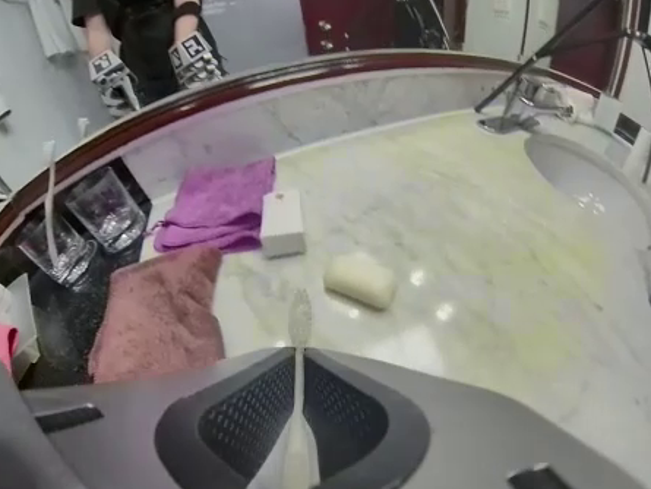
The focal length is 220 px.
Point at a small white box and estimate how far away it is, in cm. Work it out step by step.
Pixel: (280, 223)
Edges: (260, 226), (302, 222)
Size in the image = sqrt((302 - 260)^2 + (226 - 222)^2) = 42 px
True size: about 3.9 cm
Depth = focal length * true size / size in the image = 220 * 3.9 / 42 = 20.4 cm
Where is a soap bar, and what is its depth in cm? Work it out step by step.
Pixel: (360, 280)
Edges: (326, 263), (395, 291)
Size in the image = sqrt((395 - 326)^2 + (291 - 263)^2) = 74 px
True size: about 5.8 cm
Depth = focal length * true size / size in the image = 220 * 5.8 / 74 = 17.2 cm
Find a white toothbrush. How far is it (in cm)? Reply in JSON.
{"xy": [300, 324], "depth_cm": 11.7}
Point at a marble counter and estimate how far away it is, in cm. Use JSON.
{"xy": [490, 278], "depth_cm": 15.7}
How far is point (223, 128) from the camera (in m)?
0.291
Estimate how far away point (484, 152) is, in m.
0.289
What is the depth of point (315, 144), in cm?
35.9
